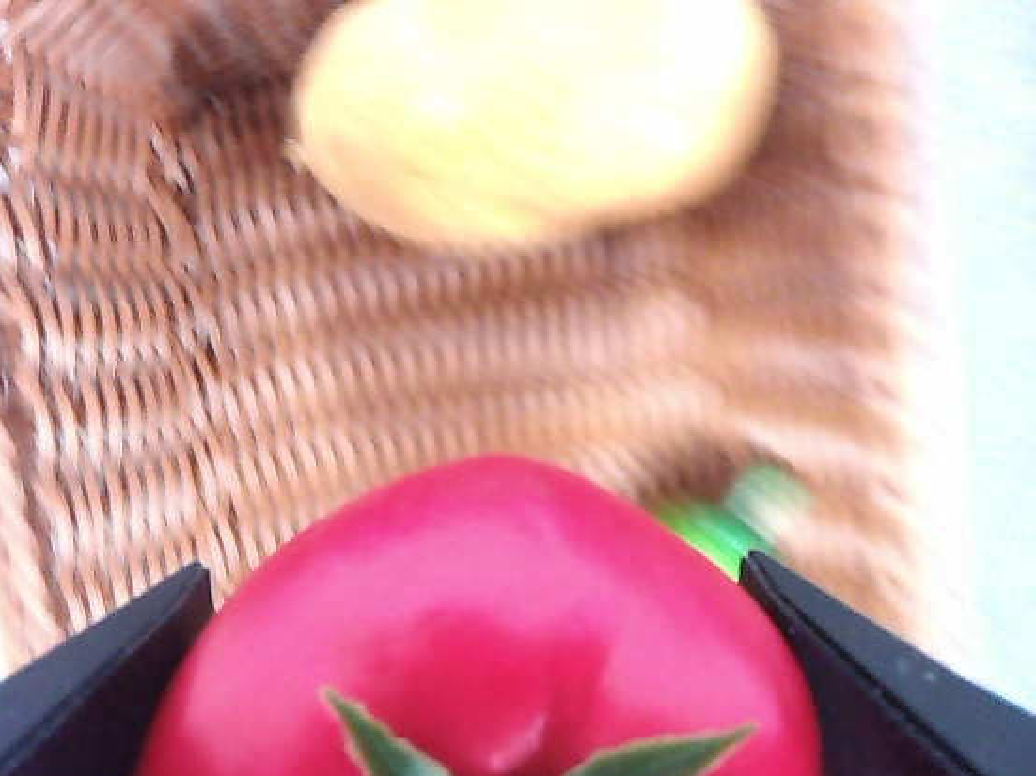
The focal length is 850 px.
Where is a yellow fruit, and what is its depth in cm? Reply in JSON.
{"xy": [534, 79], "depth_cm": 15.5}
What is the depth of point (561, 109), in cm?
15.7
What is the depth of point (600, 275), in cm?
22.3
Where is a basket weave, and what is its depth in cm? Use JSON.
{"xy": [145, 395], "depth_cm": 21.2}
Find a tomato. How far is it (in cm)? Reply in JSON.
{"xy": [484, 658], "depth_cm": 8.0}
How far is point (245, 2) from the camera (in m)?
0.19
